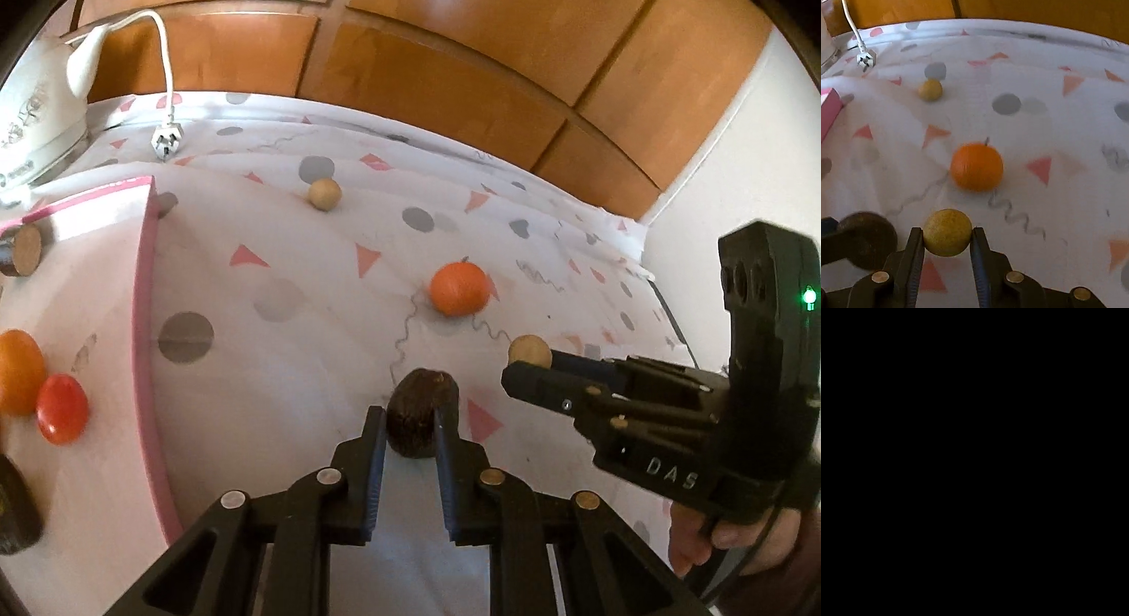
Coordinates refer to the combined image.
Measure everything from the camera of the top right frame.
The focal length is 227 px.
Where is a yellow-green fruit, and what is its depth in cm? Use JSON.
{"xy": [947, 232], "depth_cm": 10.8}
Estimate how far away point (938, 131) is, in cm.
22.0
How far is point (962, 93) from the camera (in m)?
0.246
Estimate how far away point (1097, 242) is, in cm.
13.2
